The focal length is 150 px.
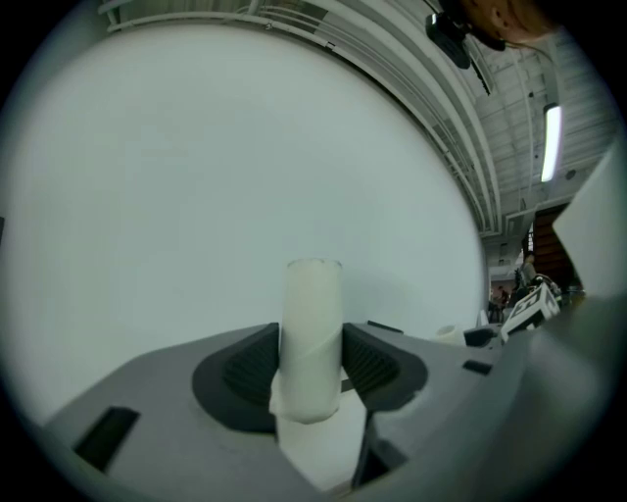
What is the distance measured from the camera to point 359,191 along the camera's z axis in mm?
349

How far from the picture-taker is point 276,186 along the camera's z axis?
252 millimetres

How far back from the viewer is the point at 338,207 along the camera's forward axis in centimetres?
30.8

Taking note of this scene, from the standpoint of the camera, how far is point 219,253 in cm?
19.8

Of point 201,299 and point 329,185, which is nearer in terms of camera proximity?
point 201,299

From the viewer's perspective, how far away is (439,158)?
1.03m

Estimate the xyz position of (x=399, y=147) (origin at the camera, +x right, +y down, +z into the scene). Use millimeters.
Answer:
(399, -482, 554)

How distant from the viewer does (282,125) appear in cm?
28.1

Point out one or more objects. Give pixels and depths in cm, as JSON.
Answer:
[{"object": "narrow off-white cardboard tube", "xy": [312, 333], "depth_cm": 9.6}]

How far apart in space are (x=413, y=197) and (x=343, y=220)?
0.42m

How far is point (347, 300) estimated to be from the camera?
28.1 centimetres

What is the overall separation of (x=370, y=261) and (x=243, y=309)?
0.905 feet

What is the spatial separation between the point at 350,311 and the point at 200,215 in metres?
0.32

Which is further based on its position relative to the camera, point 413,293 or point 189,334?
point 413,293

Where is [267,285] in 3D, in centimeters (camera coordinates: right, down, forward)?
(-7.2, 5.5, 21.9)

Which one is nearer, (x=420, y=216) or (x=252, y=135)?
(x=252, y=135)

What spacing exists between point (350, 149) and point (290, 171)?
0.22m

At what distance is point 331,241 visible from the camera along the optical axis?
0.938 ft
